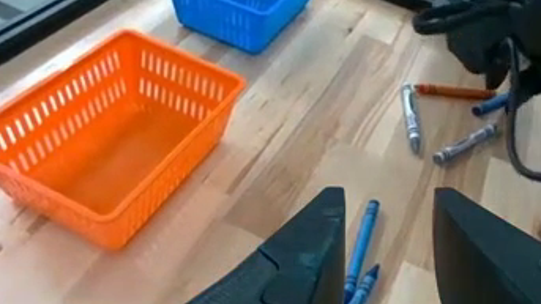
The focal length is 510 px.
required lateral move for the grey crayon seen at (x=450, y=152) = right
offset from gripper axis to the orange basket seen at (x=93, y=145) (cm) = left by 20.1; down by 8.9
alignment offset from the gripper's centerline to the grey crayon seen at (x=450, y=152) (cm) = right by 7.9; down by 11.9
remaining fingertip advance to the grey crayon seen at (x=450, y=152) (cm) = 31.6
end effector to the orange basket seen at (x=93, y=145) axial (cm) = 25.6
